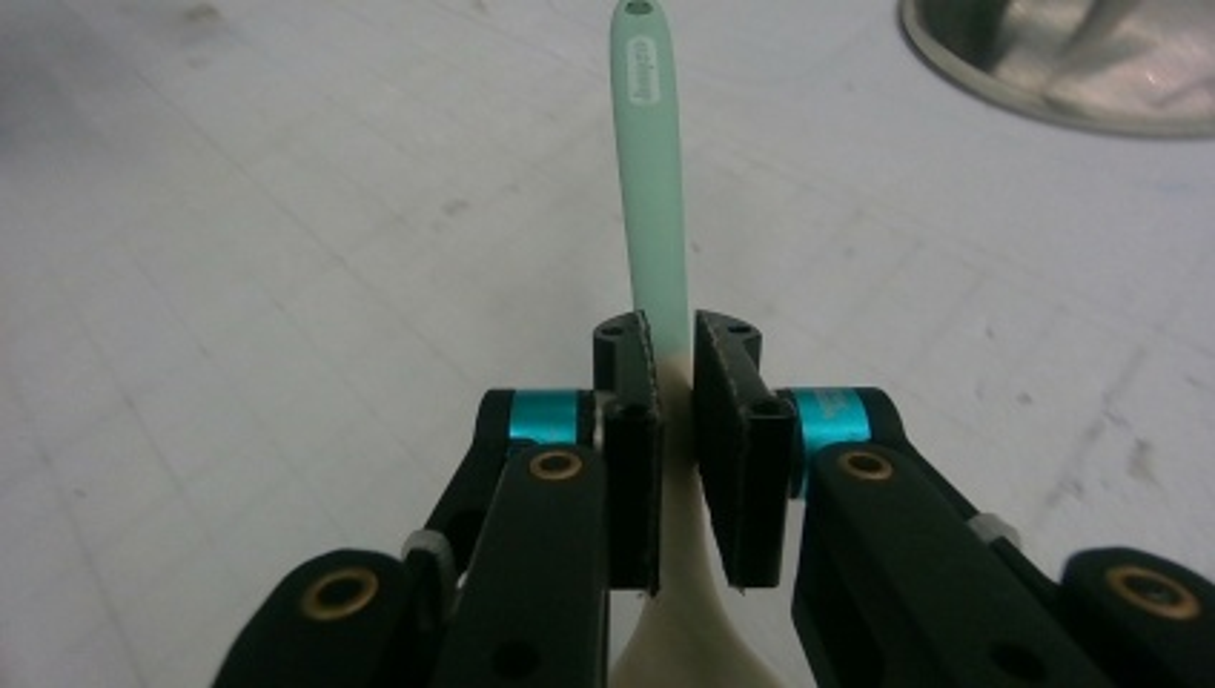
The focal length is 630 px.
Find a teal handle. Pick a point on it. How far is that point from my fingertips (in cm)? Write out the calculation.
Where the fingertips would meet: pixel (656, 379), depth ~ 11.2 cm
Teal handle: pixel (643, 55), depth ~ 10.9 cm
Forward = object depth - fingertip depth = 10.9 - 11.2 = -0.3 cm
Right of the fingertips ~ -0.2 cm
Down from the fingertips ~ -5.7 cm
Straight-line distance = sqrt(forward**2 + right**2 + down**2) = sqrt((-0.3)**2 + (-0.2)**2 + (-5.7)**2) = 5.7 cm
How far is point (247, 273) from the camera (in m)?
0.203
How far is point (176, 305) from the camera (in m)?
0.198
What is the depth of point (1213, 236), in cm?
16.9
